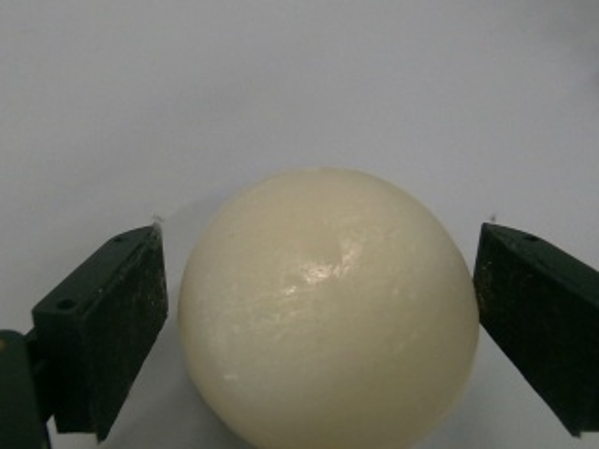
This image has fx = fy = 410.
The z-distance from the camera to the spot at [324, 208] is 9 centimetres.
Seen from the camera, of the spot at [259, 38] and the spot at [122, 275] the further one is the spot at [259, 38].
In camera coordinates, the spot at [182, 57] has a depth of 16 centimetres.
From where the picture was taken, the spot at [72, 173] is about 13 centimetres away.
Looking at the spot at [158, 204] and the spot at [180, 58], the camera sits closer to the spot at [158, 204].
